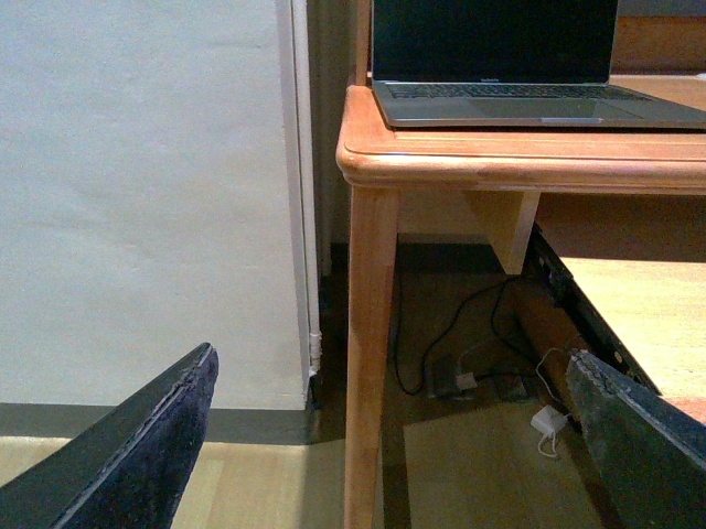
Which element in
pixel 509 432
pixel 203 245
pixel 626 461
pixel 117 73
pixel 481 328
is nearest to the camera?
pixel 626 461

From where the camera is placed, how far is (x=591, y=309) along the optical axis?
273 mm

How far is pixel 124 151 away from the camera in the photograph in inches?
23.85

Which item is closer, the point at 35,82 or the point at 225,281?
the point at 35,82

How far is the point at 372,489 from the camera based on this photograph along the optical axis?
21.70 inches

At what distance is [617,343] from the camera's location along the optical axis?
0.247m

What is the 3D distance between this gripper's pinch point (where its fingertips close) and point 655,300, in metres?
0.260

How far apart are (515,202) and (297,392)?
26.02 inches

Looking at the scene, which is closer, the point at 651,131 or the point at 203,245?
the point at 651,131

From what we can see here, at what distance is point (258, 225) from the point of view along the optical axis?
2.216ft

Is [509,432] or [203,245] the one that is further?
[509,432]

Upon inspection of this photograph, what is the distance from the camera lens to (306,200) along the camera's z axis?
71.1cm

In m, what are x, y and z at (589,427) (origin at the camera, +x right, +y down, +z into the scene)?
(0.050, 0.033, 0.092)

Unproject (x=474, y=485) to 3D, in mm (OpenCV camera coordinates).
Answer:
(246, 432, 878)

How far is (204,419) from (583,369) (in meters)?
0.082

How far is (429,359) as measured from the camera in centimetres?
119.6

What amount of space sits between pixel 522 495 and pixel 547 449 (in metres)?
0.140

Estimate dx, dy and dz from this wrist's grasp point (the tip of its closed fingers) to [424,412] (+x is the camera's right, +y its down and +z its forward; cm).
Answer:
(16.0, 31.5, 93.8)

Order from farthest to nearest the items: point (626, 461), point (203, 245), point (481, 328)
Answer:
1. point (481, 328)
2. point (203, 245)
3. point (626, 461)

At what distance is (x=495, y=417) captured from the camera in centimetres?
103.0

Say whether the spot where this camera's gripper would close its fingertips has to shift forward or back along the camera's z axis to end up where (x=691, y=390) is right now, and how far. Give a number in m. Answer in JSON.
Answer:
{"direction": "forward", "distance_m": 0.115}

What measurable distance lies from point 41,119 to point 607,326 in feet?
2.271

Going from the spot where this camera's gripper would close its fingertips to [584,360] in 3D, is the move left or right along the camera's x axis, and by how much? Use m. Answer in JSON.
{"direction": "right", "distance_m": 0.041}

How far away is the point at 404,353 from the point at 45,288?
845 millimetres

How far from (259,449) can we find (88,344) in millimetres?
406

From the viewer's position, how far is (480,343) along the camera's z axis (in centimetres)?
125.6

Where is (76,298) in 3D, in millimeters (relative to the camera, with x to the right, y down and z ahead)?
(-465, 46, 736)
